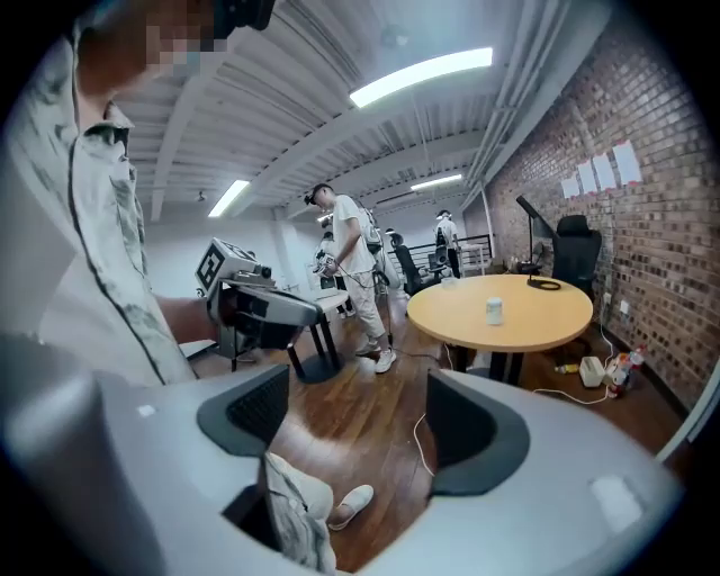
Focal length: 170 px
- Can you tell me whether the spot at 444,192 or the spot at 410,178 is closer to the camera?
(A) the spot at 410,178
(B) the spot at 444,192
- A
- Is the camera closer to the cup seen at 494,312 than to the spot at 394,140?
(A) Yes
(B) No
- A
- Can you tell if the spot at 245,360 is closer to the camera than the spot at 360,429?
(A) Yes
(B) No
- B
- Estimate the distance from the camera to the spot at 257,189.
(A) 3.8 metres
(B) 1.5 metres
(C) 2.4 metres
- C
- please estimate depth for the spot at 512,250
(A) 1.5 metres
(B) 2.8 metres
(C) 5.1 metres
(D) 0.8 metres
- B
